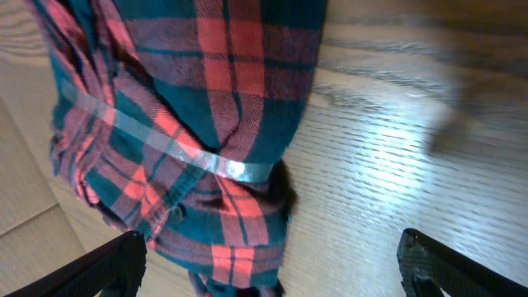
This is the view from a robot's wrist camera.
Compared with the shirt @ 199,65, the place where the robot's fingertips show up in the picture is lower.
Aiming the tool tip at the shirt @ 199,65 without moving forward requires 29 millimeters left and 53 millimeters up.
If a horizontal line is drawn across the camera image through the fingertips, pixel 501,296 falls below it.
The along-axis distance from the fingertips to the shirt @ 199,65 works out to 52 millimeters.
